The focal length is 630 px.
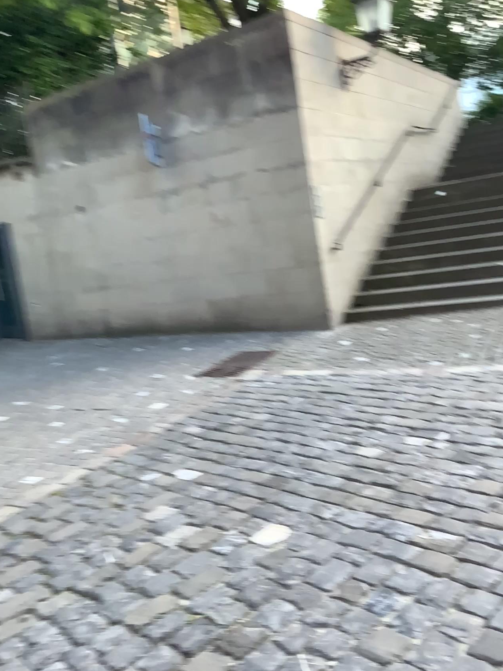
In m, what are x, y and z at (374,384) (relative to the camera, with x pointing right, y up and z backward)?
(0.92, -0.37, -4.71)

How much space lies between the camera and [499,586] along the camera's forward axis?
211cm

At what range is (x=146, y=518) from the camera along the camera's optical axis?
3.07 meters

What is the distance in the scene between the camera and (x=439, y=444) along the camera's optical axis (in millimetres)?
3385

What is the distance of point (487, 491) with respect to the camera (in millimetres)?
2756

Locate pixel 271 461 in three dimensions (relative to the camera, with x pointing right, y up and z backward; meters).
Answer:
(0.11, -0.72, -3.58)

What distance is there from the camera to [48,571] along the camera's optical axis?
8.86 ft

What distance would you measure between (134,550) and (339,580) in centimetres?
96

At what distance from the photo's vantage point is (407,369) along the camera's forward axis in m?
4.99

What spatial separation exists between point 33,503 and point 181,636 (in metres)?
1.72

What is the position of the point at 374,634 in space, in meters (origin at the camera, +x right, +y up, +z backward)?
(0.38, -0.92, -1.96)

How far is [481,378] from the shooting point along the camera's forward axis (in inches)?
175

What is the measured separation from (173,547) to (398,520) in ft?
3.17

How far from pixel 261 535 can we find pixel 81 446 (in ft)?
6.79

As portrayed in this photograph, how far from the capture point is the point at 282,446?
3771 mm

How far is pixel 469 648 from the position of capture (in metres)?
1.83

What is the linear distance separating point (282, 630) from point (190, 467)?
1714 millimetres
